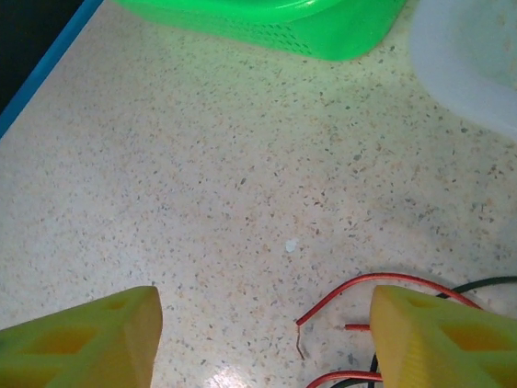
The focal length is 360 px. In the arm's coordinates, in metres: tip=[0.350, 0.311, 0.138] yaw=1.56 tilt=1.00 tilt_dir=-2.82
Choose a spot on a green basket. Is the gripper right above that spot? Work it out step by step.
Green basket: pixel (323, 2)
Where the gripper would land: (370, 328)
Gap right in the picture ≈ 0.018 m, after correcting for the viewing angle (in raw pixels, the point is left of the landing spot)
Gap up in the picture ≈ 0.135 m
Picture right, in the arm's axes = (cos(yaw), sin(yaw)) = (cos(1.56), sin(1.56)) = (0.011, 1.000)
Picture up, in the arm's axes = (-sin(yaw), cos(yaw)) = (-1.000, 0.011)
Move = gap right * picture right + gap up * picture up = 0.018 * (0.011, 1.000) + 0.135 * (-1.000, 0.011) = (-0.135, 0.019) m
Target = tip + move = (0.350, 0.311) + (-0.135, 0.019) = (0.215, 0.330) m
Length of the move = sqrt((-0.135)^2 + 0.019^2) = 0.136 m
Lined up (within 0.02 m)? 0.136 >= 0.02, so no
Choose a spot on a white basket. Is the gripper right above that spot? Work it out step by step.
White basket: pixel (482, 38)
Where the gripper would land: (370, 328)
Gap right in the picture ≈ 0.074 m
Gap up in the picture ≈ 0.094 m
Picture right, in the arm's axes = (cos(yaw), sin(yaw)) = (cos(1.56), sin(1.56)) = (0.011, 1.000)
Picture up, in the arm's axes = (-sin(yaw), cos(yaw)) = (-1.000, 0.011)
Move = gap right * picture right + gap up * picture up = 0.074 * (0.011, 1.000) + 0.094 * (-1.000, 0.011) = (-0.093, 0.075) m
Target = tip + move = (0.350, 0.311) + (-0.093, 0.075) = (0.257, 0.386) m
Length of the move = sqrt((-0.093)^2 + 0.075^2) = 0.119 m
Lined up (within 0.02 m)? 0.119 >= 0.02, so no
